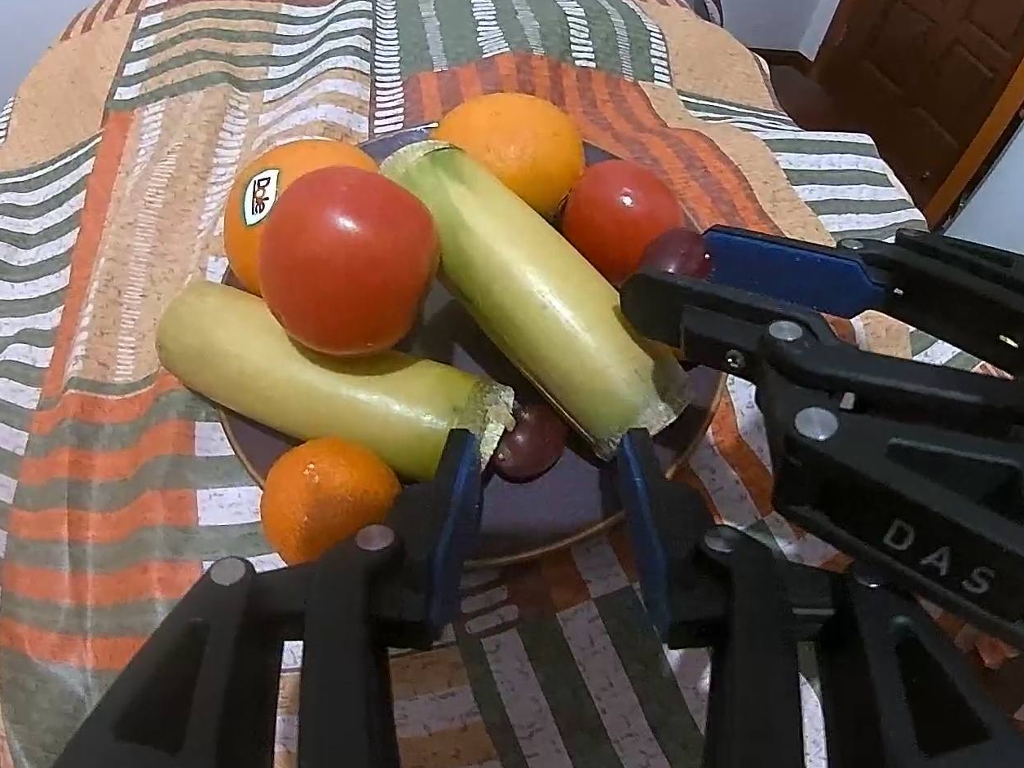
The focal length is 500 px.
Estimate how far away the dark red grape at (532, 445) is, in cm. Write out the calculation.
Actual size: about 2.4 cm
Opposite edges: (513, 482), (551, 410)
Apparent size = sqrt((551 - 513)^2 + (482 - 410)^2) = 81 px
Distance from the camera = focal length * actual size / apparent size = 500 * 2.4 / 81 = 14.8 cm
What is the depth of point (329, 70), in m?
0.248
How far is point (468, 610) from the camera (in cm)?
12.9
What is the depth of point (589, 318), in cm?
13.5
